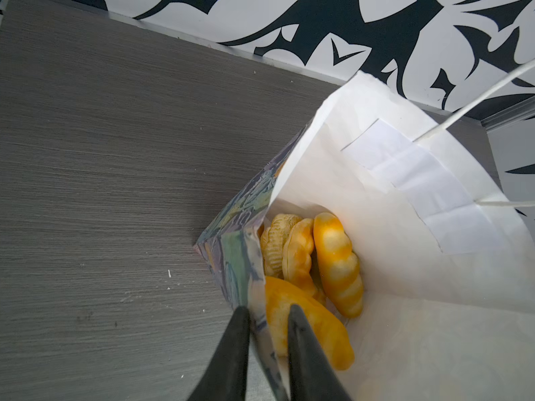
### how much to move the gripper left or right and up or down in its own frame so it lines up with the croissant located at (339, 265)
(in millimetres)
right: 85 and down: 85

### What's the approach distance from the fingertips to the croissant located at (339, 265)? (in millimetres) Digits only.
121

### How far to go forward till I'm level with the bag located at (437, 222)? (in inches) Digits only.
3.2

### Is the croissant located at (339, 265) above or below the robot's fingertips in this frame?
above

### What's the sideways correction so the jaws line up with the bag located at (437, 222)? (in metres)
right: 0.136

